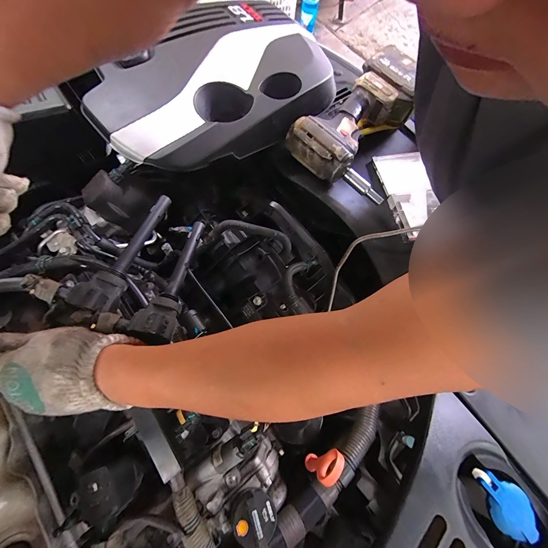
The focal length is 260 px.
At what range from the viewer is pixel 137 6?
0.229m

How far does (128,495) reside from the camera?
10.84 inches

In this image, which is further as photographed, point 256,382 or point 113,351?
point 113,351

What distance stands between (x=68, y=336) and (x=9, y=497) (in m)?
0.207

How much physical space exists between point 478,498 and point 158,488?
421 millimetres

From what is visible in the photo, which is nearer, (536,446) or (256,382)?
(256,382)

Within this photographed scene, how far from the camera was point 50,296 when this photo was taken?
29.1 centimetres

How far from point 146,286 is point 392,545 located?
1.439ft

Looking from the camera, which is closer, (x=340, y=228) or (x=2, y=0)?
(x=2, y=0)

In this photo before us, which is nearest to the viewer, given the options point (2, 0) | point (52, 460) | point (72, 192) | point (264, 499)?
point (2, 0)

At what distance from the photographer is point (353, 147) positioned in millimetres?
451

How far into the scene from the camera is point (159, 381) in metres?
0.228

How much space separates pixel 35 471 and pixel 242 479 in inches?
9.46

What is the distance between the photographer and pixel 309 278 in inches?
17.69

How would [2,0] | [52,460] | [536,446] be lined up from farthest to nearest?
1. [536,446]
2. [52,460]
3. [2,0]

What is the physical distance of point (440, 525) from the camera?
28.0 cm

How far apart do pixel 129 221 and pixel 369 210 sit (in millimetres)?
413

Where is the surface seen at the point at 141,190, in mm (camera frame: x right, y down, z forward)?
(-216, -136, 429)

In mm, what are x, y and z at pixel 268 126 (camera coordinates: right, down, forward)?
(-10, -243, 432)

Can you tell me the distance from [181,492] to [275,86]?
0.575 m

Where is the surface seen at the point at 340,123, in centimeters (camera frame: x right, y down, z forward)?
(11.5, -26.0, 45.4)

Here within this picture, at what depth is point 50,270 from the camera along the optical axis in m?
0.343

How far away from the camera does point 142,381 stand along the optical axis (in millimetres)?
232
